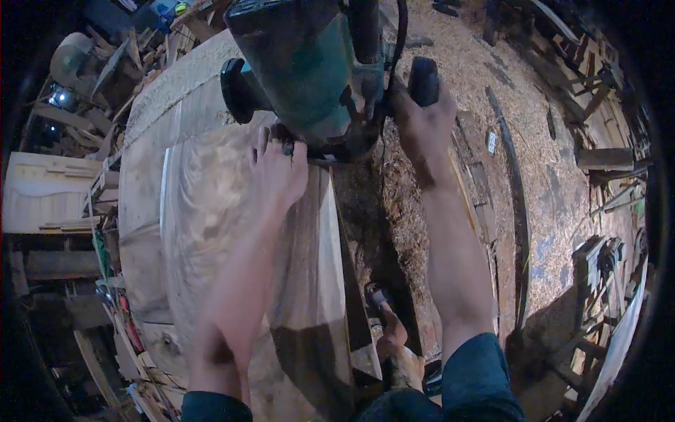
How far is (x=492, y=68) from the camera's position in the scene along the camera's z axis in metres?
1.105

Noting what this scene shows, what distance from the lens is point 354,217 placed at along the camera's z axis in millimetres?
1159

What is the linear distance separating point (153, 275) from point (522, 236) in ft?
5.921

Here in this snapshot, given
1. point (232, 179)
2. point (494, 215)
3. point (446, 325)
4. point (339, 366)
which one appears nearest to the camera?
point (446, 325)

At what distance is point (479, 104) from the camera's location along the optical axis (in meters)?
1.123

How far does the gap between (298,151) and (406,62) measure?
4.915 feet

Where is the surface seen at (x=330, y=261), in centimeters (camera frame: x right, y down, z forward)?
(-0.3, 7.1, 32.0)

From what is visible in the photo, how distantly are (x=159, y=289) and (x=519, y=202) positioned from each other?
1.813 m

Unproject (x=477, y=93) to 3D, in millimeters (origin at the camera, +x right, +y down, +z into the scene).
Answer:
(1061, -889, 1130)

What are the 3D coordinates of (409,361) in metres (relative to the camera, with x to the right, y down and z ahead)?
(0.250, 0.474, 0.549)

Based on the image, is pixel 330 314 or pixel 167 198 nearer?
pixel 330 314

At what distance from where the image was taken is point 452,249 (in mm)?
239

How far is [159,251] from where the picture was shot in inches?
15.65

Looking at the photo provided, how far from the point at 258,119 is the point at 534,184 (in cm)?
176.1

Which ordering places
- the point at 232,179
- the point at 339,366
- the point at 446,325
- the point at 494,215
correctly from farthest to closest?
the point at 494,215 → the point at 232,179 → the point at 339,366 → the point at 446,325

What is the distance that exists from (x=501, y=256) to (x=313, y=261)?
125.0cm

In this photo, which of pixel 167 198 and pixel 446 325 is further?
pixel 167 198

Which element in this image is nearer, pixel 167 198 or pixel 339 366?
pixel 339 366

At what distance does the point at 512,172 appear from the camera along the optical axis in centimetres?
106.0

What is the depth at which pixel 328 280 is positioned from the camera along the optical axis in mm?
318

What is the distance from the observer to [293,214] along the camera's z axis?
0.340 meters

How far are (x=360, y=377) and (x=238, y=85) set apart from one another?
1.795 ft

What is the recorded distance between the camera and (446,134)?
0.668ft
